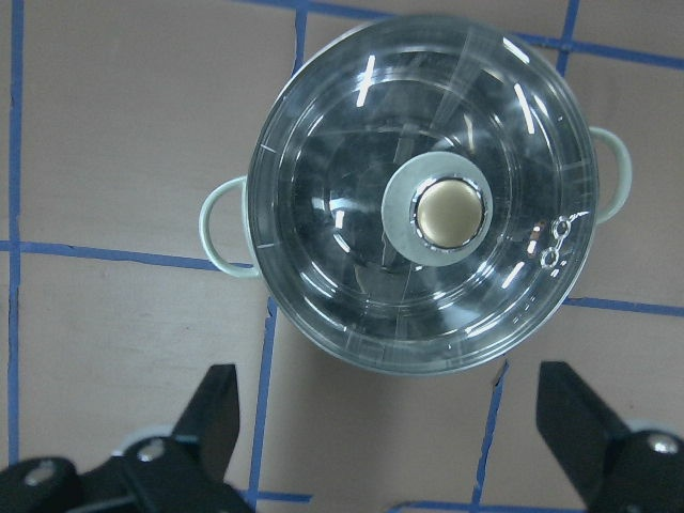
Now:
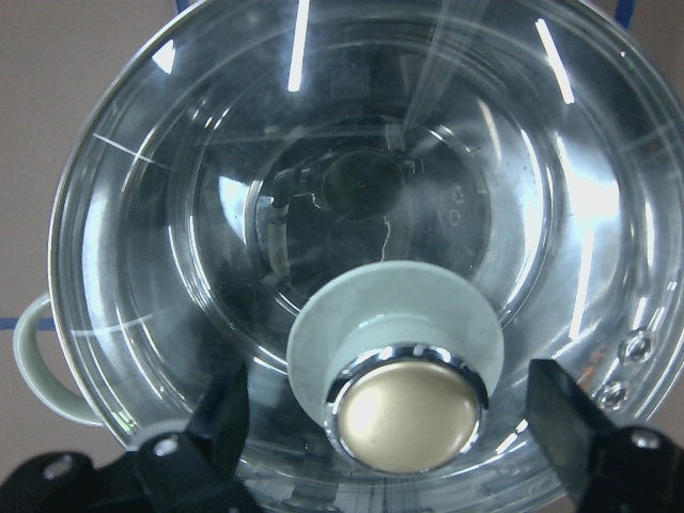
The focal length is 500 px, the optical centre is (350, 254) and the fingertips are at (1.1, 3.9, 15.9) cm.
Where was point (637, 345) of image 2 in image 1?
[560, 224]
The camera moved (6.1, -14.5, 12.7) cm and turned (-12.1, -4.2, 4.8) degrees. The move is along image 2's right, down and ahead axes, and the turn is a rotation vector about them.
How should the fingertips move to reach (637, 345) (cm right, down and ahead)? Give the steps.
Match in image 1: (560, 224)
Lens distortion: small
Corrected for the turn = (560, 224) rotated by (12.1, 4.2, -4.8) degrees = (606, 91)
Parallax in y = 91 - 345 = -254 px
Pixels from centre = 91 - 254 = -163 px
Depth = (focal length * move down - pixels from centre * move ahead) / parallax = (500 * (-14.5) - (-163) * 12.7) / (-254) = (-7250 - (-2070.1)) / (-254) = -5179.9 / (-254) = 20.4 cm
Right of the camera = (x - centre x) * depth / focal length = (637 - 350) * 20.4 / 500 = 11.7 cm
Down from the camera = (y - centre y) * depth / focal length = (345 - 254) * 20.4 / 500 = 3.7 cm
From the fingertips = (right, down, depth) - fingertips = (11.7, 3.7, 20.4) - (1.1, 3.9, 15.9) = (10.6, -0.2, 4.5) cm
Would the fingertips close on that exact spot? no
